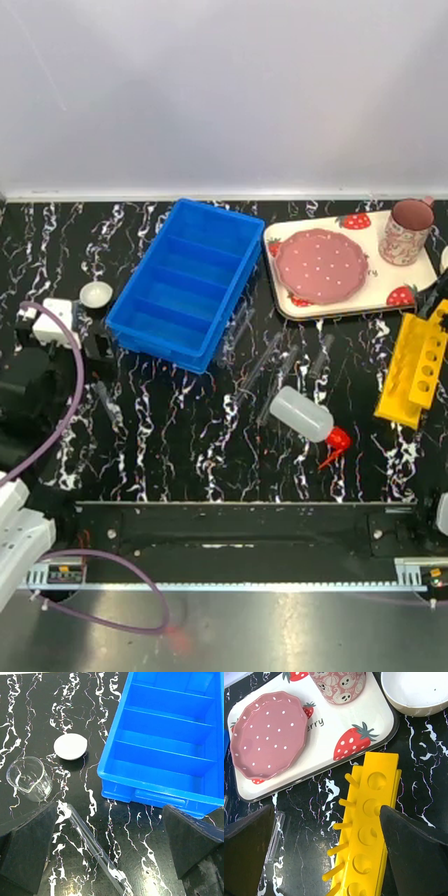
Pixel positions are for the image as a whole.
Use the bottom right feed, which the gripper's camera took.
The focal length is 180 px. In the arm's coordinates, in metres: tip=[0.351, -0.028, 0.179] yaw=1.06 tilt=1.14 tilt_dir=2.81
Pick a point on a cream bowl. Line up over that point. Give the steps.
Cream bowl: at (420, 693)
Going straight down, the gripper lands at: (351, 816)
Error right in the picture ≈ 0.103 m
Error up in the picture ≈ 0.197 m
Picture right, in the arm's axes = (cos(yaw), sin(yaw)) = (cos(1.06), sin(1.06)) = (0.489, 0.872)
Picture up, in the arm's axes = (-sin(yaw), cos(yaw)) = (-0.872, 0.489)
Move = error right · picture right + error up · picture up = 0.103 · (0.489, 0.872) + 0.197 · (-0.872, 0.489) = (-0.121, 0.186) m
Target = tip + move = (0.351, -0.028) + (-0.121, 0.186) = (0.230, 0.158) m
Distance to move = √((-0.121)² + 0.186²) = 0.222 m
Lined up before moving (within 0.02 m)? 0.222 ≥ 0.02, so no
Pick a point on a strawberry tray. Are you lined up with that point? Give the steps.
Strawberry tray: at (373, 723)
Going straight down, the gripper lands at: (351, 816)
Error right in the picture ≈ 0.025 m
Error up in the picture ≈ 0.164 m
Picture right, in the arm's axes = (cos(yaw), sin(yaw)) = (cos(1.06), sin(1.06)) = (0.489, 0.872)
Picture up, in the arm's axes = (-sin(yaw), cos(yaw)) = (-0.872, 0.489)
Move = error right · picture right + error up · picture up = 0.025 · (0.489, 0.872) + 0.164 · (-0.872, 0.489) = (-0.131, 0.102) m
Target = tip + move = (0.351, -0.028) + (-0.131, 0.102) = (0.220, 0.074) m
Distance to move = √((-0.131)² + 0.102²) = 0.166 m
Lined up (within 0.02 m)? 0.166 ≥ 0.02, so no
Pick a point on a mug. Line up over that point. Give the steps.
Mug: at (338, 686)
Going straight down, the gripper lands at: (351, 816)
Error right in the picture ≈ -0.019 m
Error up in the picture ≈ 0.210 m
Picture right, in the arm's axes = (cos(yaw), sin(yaw)) = (cos(1.06), sin(1.06)) = (0.489, 0.872)
Picture up, in the arm's axes = (-sin(yaw), cos(yaw)) = (-0.872, 0.489)
Move = error right · picture right + error up · picture up = -0.019 · (0.489, 0.872) + 0.210 · (-0.872, 0.489) = (-0.192, 0.086) m
Target = tip + move = (0.351, -0.028) + (-0.192, 0.086) = (0.159, 0.058) m
Distance to move = √((-0.192)² + 0.086²) = 0.210 m
Lined up before moving (within 0.02 m)? 0.210 ≥ 0.02, so no
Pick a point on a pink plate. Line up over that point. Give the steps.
Pink plate: at (268, 735)
Going straight down, the gripper lands at: (351, 816)
Error right in the picture ≈ -0.195 m
Error up in the picture ≈ 0.185 m
Picture right, in the arm's axes = (cos(yaw), sin(yaw)) = (cos(1.06), sin(1.06)) = (0.489, 0.872)
Picture up, in the arm's axes = (-sin(yaw), cos(yaw)) = (-0.872, 0.489)
Move = error right · picture right + error up · picture up = -0.195 · (0.489, 0.872) + 0.185 · (-0.872, 0.489) = (-0.257, -0.080) m
Target = tip + move = (0.351, -0.028) + (-0.257, -0.080) = (0.094, -0.108) m
Distance to move = √((-0.257)² + (-0.080)²) = 0.269 m
Lined up before moving (within 0.02 m)? 0.269 ≥ 0.02, so no
